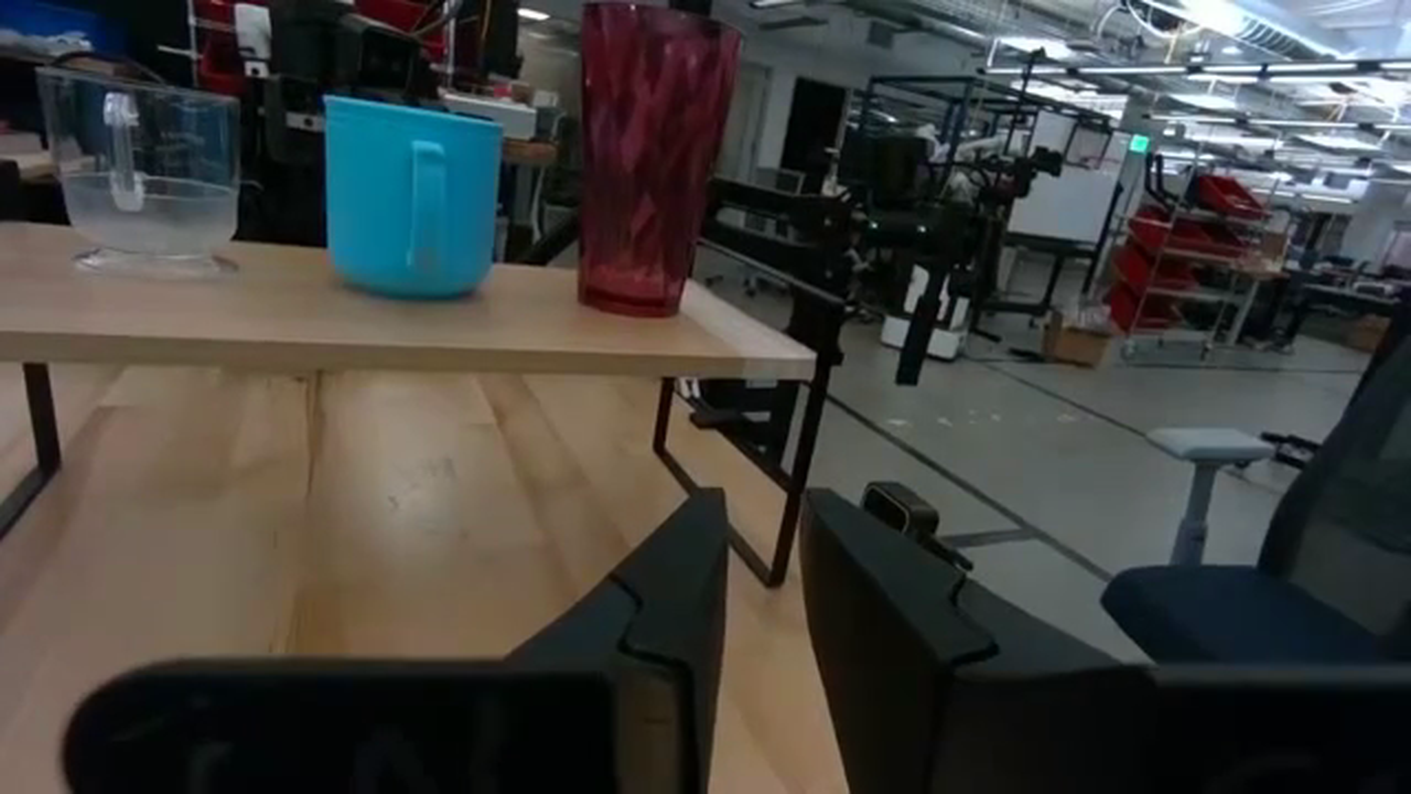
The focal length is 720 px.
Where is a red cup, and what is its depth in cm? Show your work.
Position in the image: (658, 51)
Opposite edges: (585, 153), (712, 171)
Size in pixels = sqrt((712 - 585)^2 + (171 - 153)^2) = 128 px
Physical size ≈ 7.0 cm
Distance = focal length * physical size / size in pixels = 720 * 7.0 / 128 = 39.4 cm
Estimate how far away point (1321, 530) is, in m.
0.945
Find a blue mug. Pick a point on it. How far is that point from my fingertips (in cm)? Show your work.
Where the fingertips would meet: pixel (777, 529), depth ≈ 11.0 cm
Blue mug: pixel (413, 157), depth ≈ 33.1 cm
Ahead = object depth - fingertip depth = 33.1 - 11.0 = 22.1 cm
Right of the fingertips ≈ -14.9 cm
Down from the fingertips ≈ -13.4 cm
Distance = sqrt(ahead^2 + right^2 + down^2) = sqrt(22.1^2 + (-14.9)^2 + (-13.4)^2) = 29.8 cm
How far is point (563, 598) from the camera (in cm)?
39.9
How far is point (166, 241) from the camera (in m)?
0.361
